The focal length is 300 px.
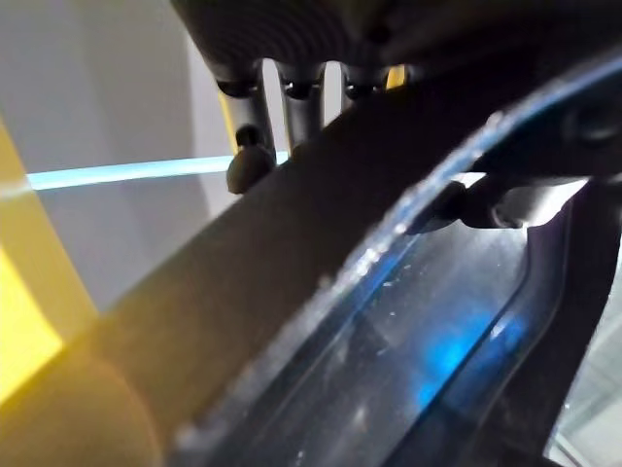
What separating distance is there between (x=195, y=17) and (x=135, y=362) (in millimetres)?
58

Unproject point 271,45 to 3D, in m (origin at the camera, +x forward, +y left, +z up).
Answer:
(0.052, 0.008, 0.036)

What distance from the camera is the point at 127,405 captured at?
0.118ft

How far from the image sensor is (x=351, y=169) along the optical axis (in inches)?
1.89

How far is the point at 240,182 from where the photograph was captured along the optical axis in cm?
10.3

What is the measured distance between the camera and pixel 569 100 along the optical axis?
0.041 m

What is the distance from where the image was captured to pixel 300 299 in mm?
38

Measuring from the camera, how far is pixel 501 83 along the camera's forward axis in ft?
0.141

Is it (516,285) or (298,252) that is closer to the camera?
(298,252)

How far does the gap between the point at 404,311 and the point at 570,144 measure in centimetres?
16.2

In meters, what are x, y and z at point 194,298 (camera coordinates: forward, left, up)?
(0.042, 0.017, -0.006)

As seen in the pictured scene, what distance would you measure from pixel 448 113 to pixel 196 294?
4.6 centimetres

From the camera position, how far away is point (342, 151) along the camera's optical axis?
0.051 metres

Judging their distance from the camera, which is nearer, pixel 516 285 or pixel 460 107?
pixel 460 107

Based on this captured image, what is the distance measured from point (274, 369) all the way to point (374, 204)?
0.085ft

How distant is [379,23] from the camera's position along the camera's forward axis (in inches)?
1.70

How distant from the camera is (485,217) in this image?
74 mm

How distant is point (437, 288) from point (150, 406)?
0.609 feet

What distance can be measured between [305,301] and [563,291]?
0.814ft

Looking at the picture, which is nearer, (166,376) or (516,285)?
(166,376)

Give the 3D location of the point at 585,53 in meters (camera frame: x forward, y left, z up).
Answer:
(0.037, -0.033, 0.025)
